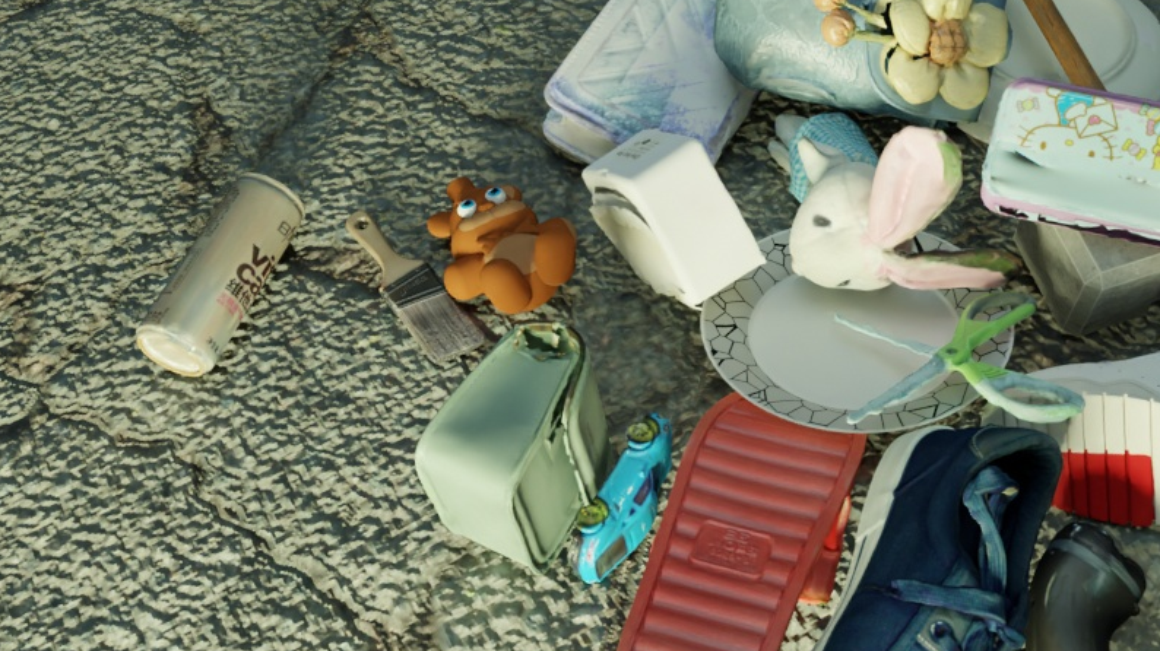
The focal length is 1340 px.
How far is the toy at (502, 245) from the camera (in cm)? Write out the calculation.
Edges: (430, 232), (575, 233)
Physical size parallel to the image plane: about 9.7 cm
Size in pixels = sqrt((575 - 430)^2 + (233 - 232)^2) = 145 px
Depth = focal length * physical size / size in pixels = 1340 * 9.7 / 145 = 89.6 cm
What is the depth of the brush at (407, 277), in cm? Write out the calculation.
Edges: (351, 214), (465, 354)
Physical size parallel to the image plane: about 12.1 cm
Size in pixels = sqrt((465 - 351)^2 + (354 - 214)^2) = 181 px
Depth = focal length * physical size / size in pixels = 1340 * 12.1 / 181 = 89.6 cm
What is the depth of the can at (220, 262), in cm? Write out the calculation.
Edges: (280, 183), (163, 368)
Physical size parallel to the image plane: about 14.6 cm
Size in pixels = sqrt((280 - 163)^2 + (368 - 183)^2) = 219 px
Depth = focal length * physical size / size in pixels = 1340 * 14.6 / 219 = 89.3 cm
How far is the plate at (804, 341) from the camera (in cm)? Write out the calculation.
Edges: (703, 304), (978, 395)
Physical size parallel to the image plane: about 17.8 cm
Size in pixels = sqrt((978 - 703)^2 + (395 - 304)^2) = 290 px
Depth = focal length * physical size / size in pixels = 1340 * 17.8 / 290 = 82.2 cm
